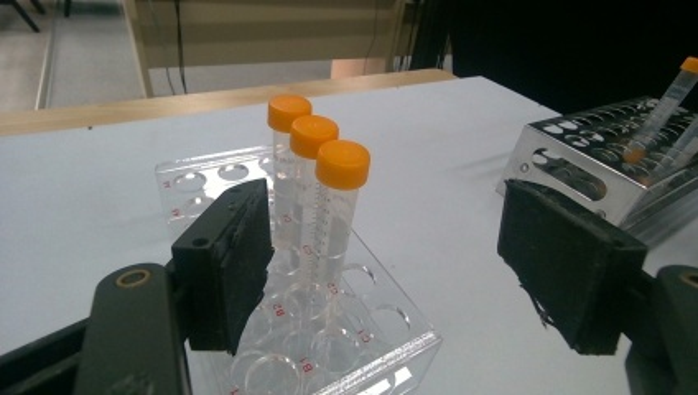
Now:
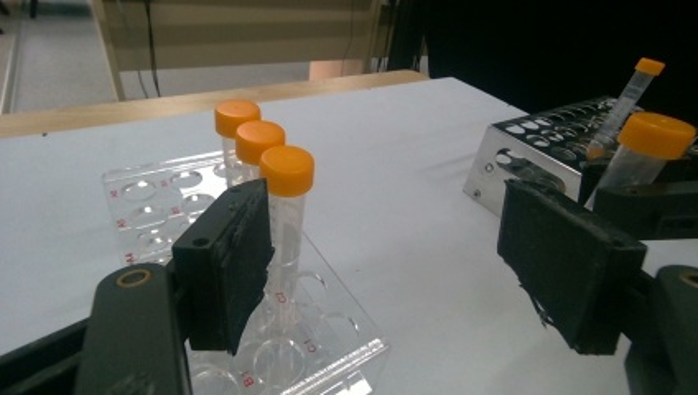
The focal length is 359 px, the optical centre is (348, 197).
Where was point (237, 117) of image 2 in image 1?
[291, 112]
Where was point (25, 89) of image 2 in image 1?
[60, 85]
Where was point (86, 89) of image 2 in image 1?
[115, 86]
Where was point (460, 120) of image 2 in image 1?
[490, 120]
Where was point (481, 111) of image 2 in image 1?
[513, 110]
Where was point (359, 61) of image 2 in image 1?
[382, 60]
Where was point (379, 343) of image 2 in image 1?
[431, 335]
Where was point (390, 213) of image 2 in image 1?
[424, 210]
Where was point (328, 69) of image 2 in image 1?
[350, 68]
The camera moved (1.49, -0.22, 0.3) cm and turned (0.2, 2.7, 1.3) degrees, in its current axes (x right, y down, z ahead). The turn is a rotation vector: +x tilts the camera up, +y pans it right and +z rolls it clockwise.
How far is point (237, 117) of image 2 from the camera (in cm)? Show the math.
In image 1: (291, 112)
Lens distortion: small
Without the rotation = (291, 112) rotated by (-0.2, -2.7, -1.3) degrees = (272, 114)
Disparity in x = 272 - 237 = 35 px
Pixels from centre = 272 - 348 = -76 px
Depth = (focal length * move right - pixels from centre * move ahead) / disparity = (359 * 1.49 - (-76) * 0.3) / 35 = (534.91 - (-22.8)) / 35 = 557.71 / 35 = 15.9 cm
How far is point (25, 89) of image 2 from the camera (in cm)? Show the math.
In image 1: (60, 85)
Lens distortion: small
Without the rotation = (60, 85) rotated by (-0.2, -2.7, -1.3) degrees = (29, 89)
Disparity in x = 29 - 25 = 4 px, too small to triangulate
Depth by eye ≈ 184.5 cm
